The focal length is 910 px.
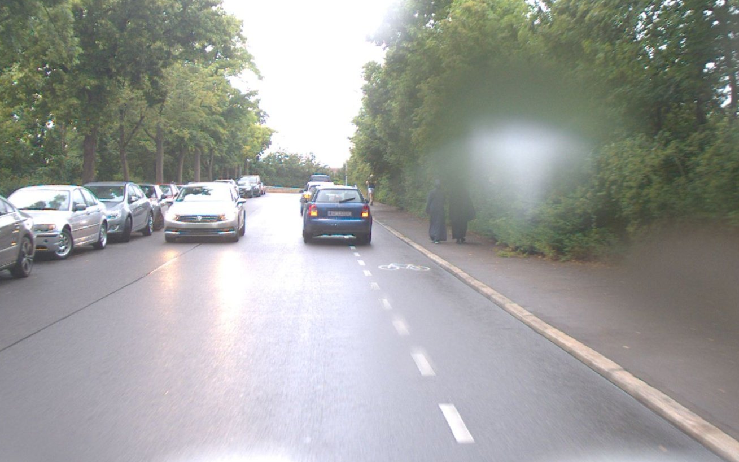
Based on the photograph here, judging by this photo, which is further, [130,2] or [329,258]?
[130,2]

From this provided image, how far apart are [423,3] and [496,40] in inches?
351

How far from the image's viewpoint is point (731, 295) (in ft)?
41.7

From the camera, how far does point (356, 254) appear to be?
767 inches

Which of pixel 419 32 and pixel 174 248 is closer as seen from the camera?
pixel 174 248

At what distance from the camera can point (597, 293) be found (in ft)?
41.9

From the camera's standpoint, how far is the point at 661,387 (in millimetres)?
6851

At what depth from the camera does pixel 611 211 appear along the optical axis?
1854 cm

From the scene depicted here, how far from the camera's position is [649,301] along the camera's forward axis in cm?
1179

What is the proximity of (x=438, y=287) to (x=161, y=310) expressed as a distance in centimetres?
459

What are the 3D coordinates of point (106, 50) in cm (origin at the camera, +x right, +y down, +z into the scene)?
(-965, -633, 3379)

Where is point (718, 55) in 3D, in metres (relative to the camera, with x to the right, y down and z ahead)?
(6.03, -2.89, 15.39)

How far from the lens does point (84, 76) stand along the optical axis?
29239 millimetres

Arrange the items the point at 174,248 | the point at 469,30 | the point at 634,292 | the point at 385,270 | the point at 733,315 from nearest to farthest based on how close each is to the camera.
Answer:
1. the point at 733,315
2. the point at 634,292
3. the point at 385,270
4. the point at 174,248
5. the point at 469,30

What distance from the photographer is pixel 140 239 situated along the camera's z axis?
2390 cm

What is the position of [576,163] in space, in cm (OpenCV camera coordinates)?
(424, -132, 1842)

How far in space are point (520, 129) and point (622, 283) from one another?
7273mm

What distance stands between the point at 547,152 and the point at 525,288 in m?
8.52

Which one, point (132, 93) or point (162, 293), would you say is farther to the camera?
point (132, 93)

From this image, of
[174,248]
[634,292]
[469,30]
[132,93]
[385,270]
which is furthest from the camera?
[132,93]

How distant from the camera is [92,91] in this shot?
97.9 feet

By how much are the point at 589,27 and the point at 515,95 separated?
156 inches

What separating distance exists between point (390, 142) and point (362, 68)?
13.5ft
